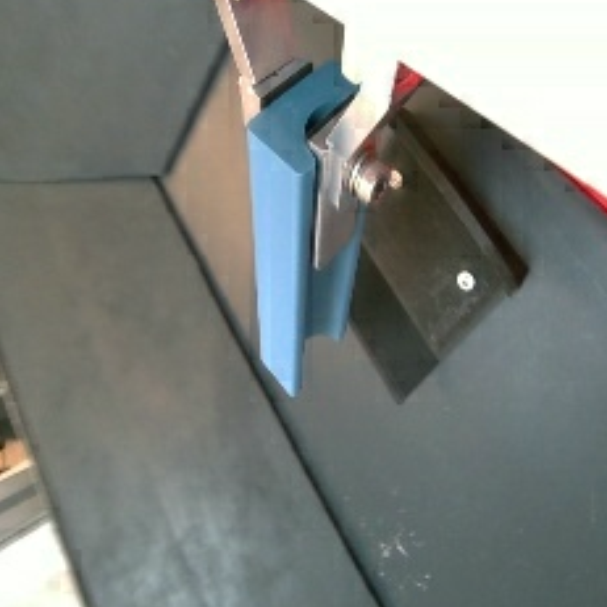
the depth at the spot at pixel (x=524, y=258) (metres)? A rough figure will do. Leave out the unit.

0.28

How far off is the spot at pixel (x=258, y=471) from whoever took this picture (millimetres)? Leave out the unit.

376

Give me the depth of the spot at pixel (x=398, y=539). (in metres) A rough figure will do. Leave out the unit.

0.35

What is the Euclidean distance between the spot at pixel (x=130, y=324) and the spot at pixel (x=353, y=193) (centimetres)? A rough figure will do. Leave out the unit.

35

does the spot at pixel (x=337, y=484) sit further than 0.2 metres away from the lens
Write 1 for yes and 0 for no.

1

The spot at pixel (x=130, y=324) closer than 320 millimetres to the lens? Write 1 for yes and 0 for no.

0

